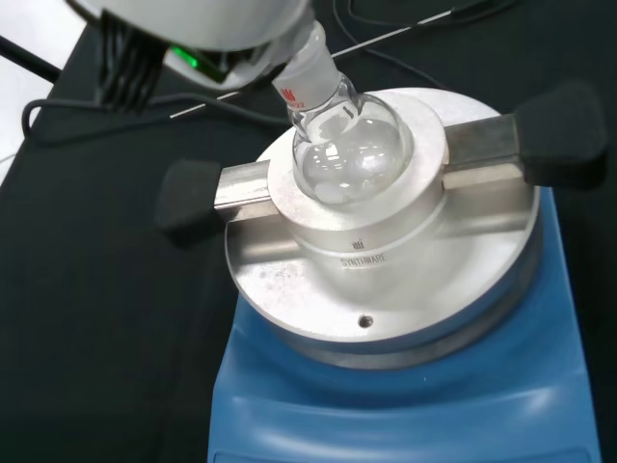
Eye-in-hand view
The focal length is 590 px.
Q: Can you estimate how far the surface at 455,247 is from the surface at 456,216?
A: 13 mm
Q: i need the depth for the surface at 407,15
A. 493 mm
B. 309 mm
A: A
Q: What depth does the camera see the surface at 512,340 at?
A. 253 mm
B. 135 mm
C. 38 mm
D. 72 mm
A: A
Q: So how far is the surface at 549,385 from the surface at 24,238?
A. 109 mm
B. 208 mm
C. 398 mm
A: C
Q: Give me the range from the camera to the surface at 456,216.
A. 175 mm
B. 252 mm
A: B
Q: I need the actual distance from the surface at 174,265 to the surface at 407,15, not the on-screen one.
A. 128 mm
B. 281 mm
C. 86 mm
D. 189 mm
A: B
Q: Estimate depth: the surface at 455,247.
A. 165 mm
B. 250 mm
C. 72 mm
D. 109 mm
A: B
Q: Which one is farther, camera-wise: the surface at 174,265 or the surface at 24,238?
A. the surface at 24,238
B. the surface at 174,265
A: A
